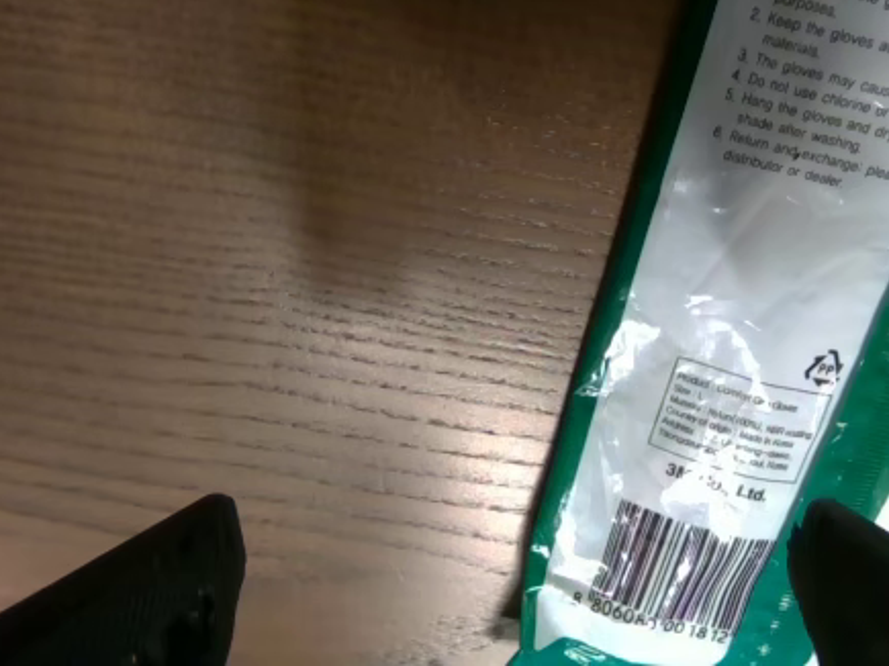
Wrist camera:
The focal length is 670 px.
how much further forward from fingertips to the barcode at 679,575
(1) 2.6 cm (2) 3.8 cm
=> (2)
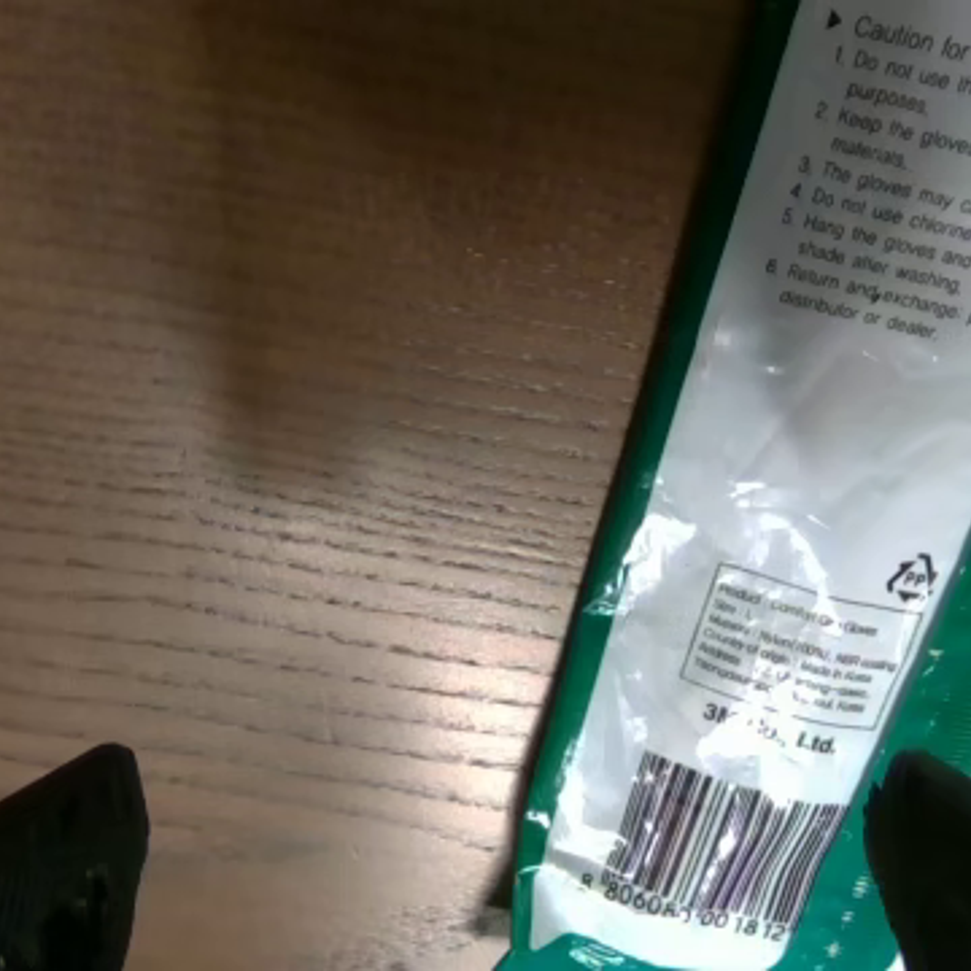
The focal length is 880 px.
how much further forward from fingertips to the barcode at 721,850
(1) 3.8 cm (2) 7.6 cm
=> (1)
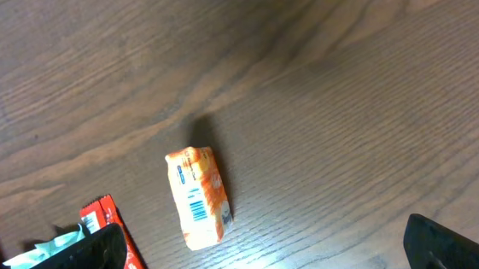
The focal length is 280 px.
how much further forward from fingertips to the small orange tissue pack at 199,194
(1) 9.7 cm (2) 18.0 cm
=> (1)
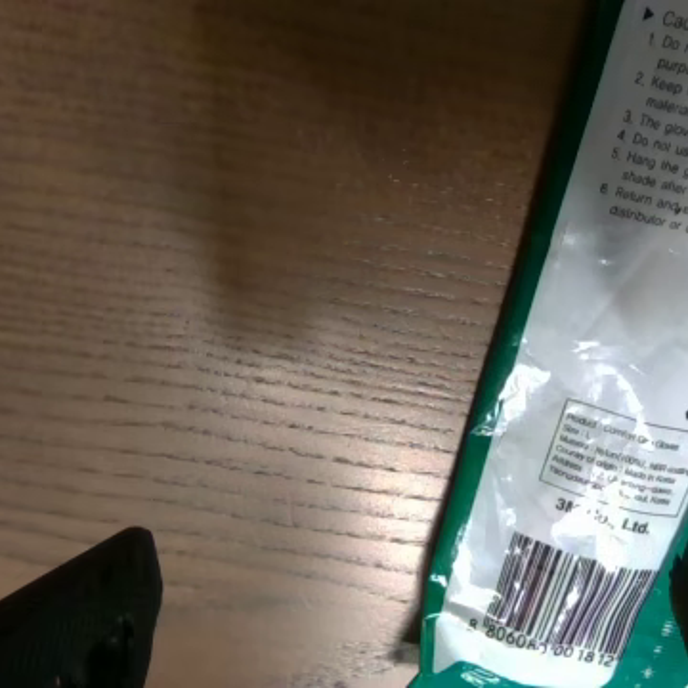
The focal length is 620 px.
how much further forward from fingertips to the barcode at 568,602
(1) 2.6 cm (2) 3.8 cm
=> (2)
